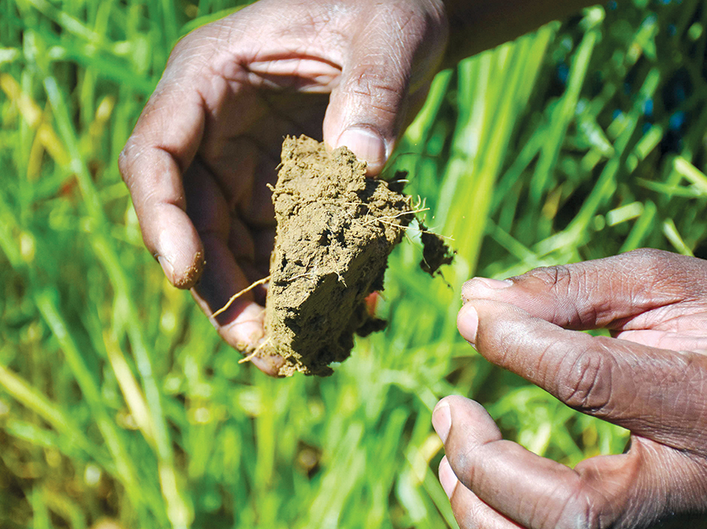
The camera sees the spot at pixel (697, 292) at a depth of 20 cm.
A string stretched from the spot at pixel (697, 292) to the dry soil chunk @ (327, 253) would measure 11 cm.
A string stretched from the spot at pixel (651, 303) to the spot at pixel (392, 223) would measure 8 cm.
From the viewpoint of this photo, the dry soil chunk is 19 cm away.
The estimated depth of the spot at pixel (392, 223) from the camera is 20 cm.
